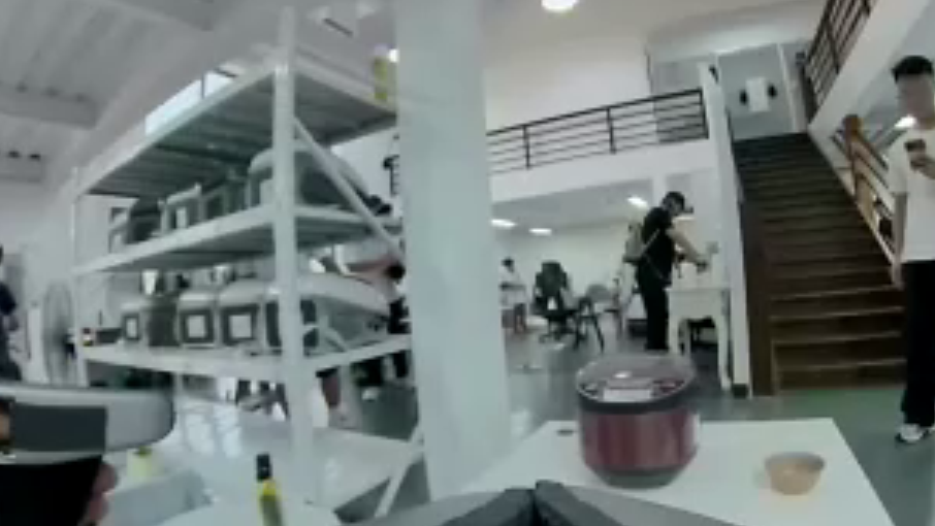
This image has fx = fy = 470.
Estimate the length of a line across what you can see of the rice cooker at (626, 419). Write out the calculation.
Actual size ≈ 23.5 cm
Endpoints: (577, 419), (698, 419)
Size in the image = 698 - 577 = 121 px
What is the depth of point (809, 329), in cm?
323.6
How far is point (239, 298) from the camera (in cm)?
146.1
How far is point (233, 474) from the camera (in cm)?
134.2
